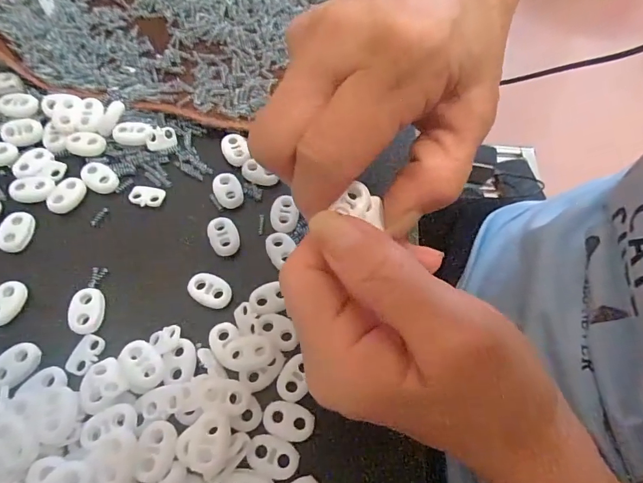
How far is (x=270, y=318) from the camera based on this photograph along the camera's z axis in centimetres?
20.4

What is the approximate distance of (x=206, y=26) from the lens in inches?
11.73

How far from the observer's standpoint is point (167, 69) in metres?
0.278

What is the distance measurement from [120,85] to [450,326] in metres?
0.253

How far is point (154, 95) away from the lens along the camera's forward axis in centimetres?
26.2

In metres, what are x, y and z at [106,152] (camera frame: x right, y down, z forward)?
(-0.128, -0.053, 0.247)

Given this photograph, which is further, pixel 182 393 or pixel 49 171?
pixel 49 171

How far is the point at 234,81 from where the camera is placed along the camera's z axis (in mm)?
274

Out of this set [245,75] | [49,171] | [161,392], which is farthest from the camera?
[245,75]

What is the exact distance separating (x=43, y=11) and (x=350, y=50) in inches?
10.78

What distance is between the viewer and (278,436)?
18.0 cm

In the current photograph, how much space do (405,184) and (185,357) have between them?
0.418 ft

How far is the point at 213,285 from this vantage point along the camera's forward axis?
0.208 metres

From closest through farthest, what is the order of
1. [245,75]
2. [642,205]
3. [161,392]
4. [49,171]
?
1. [161,392]
2. [642,205]
3. [49,171]
4. [245,75]

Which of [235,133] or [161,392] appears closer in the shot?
[161,392]

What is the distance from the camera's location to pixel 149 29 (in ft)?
0.971

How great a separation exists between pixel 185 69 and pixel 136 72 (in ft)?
0.103

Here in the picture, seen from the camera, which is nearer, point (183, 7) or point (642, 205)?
point (642, 205)

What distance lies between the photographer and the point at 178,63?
0.280m

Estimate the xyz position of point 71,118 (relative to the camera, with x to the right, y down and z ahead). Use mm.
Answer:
(-150, -74, 248)

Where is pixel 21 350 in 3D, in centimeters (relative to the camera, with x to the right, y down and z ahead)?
(-13.9, 5.0, 19.2)

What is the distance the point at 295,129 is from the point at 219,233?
10.0 cm

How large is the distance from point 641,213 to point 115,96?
302 millimetres
